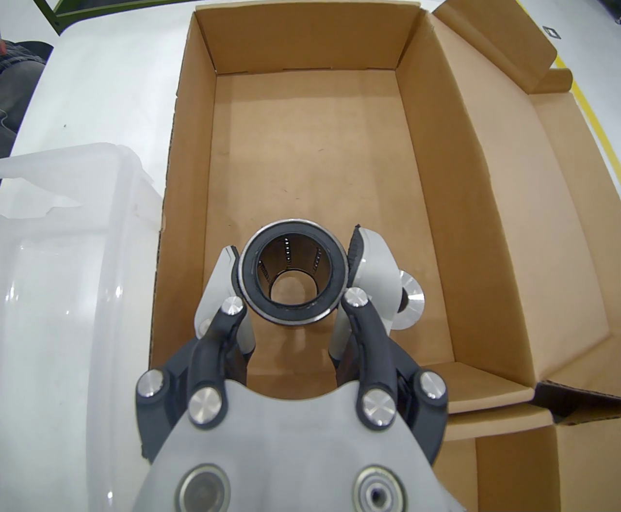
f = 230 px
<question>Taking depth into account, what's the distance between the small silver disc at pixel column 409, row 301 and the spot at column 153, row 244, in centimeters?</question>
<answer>about 15.9 centimeters</answer>
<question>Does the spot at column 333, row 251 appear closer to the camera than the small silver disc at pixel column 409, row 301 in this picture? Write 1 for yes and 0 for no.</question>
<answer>1</answer>
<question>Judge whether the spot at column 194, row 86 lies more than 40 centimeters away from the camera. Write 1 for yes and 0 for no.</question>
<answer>0</answer>
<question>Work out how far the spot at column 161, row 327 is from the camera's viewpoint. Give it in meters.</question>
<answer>about 0.131 meters</answer>
